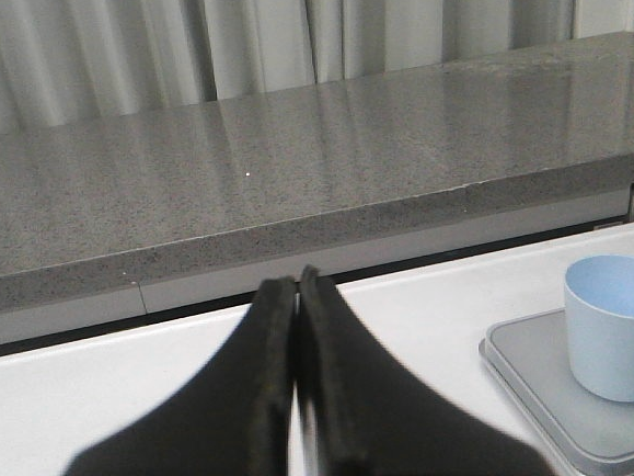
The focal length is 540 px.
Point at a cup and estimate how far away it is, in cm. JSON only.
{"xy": [604, 284], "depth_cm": 40.6}
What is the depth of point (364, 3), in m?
1.154
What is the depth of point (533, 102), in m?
0.845
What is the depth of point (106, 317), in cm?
59.1
